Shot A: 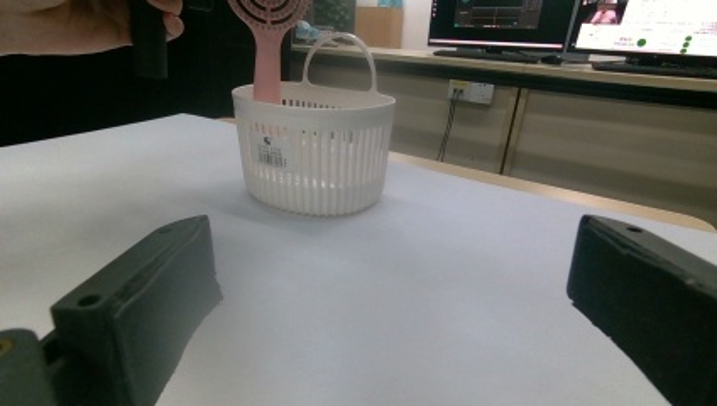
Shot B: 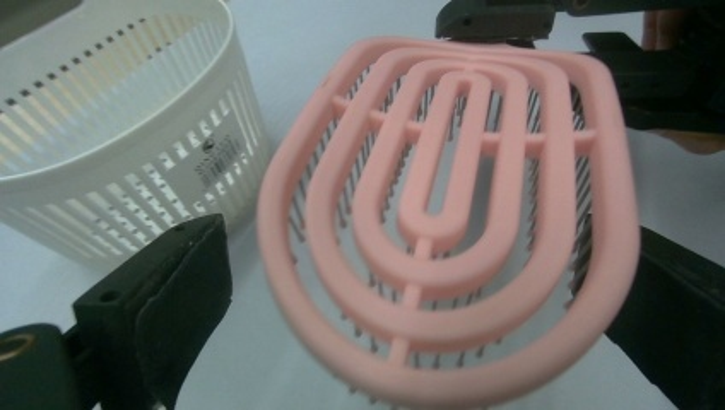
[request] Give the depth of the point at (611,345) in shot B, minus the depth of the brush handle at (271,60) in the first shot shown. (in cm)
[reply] -13.7 cm
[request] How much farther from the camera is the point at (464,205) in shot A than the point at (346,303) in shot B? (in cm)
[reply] 30.4 cm
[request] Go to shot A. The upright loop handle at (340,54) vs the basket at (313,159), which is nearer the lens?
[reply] the basket
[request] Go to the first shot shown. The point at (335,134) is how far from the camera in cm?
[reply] 30.4 cm
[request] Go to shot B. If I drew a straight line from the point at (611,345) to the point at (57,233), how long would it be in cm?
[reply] 27.9 cm
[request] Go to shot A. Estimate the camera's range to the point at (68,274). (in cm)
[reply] 25.1 cm
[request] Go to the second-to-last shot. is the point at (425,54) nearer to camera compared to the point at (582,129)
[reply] no
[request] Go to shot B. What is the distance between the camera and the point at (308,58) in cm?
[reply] 34.2 cm
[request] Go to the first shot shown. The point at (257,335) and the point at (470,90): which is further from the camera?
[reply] the point at (470,90)
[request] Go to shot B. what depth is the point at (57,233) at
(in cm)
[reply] 17.1 cm
